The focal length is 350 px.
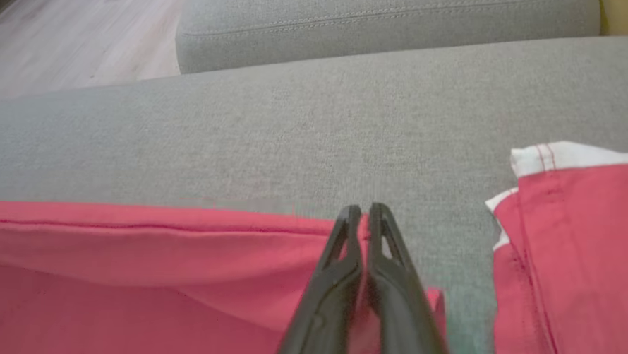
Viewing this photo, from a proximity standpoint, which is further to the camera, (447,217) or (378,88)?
(378,88)

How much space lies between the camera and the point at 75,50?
139.5cm

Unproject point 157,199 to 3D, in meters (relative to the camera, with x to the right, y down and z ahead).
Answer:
(-0.100, 0.015, 0.239)

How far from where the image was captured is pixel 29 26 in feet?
5.571

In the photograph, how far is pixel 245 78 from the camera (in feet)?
1.074

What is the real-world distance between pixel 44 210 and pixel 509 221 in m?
0.208

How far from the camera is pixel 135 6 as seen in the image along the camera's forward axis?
1.491 metres

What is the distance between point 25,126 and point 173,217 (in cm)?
31.8

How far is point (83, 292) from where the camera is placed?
202 millimetres

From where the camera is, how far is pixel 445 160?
19.9 centimetres

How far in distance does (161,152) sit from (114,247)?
0.433ft

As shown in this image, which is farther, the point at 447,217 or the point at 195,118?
the point at 195,118

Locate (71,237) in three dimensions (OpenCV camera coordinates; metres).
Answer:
(-0.100, 0.025, 0.155)

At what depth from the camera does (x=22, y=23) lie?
1.746m

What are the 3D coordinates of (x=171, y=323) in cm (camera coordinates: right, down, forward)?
(-6.9, 7.2, 17.7)

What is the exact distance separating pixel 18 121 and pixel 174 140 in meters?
0.218

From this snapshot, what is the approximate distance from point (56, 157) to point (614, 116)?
411mm

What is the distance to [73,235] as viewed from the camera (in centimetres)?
15.4

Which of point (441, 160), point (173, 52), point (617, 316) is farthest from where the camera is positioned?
point (173, 52)

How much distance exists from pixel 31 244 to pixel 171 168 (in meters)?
0.101

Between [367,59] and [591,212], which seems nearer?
[591,212]

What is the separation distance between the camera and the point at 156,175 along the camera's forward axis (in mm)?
257

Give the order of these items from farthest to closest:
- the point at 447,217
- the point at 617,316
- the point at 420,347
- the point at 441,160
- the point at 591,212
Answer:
the point at 441,160, the point at 447,217, the point at 591,212, the point at 617,316, the point at 420,347
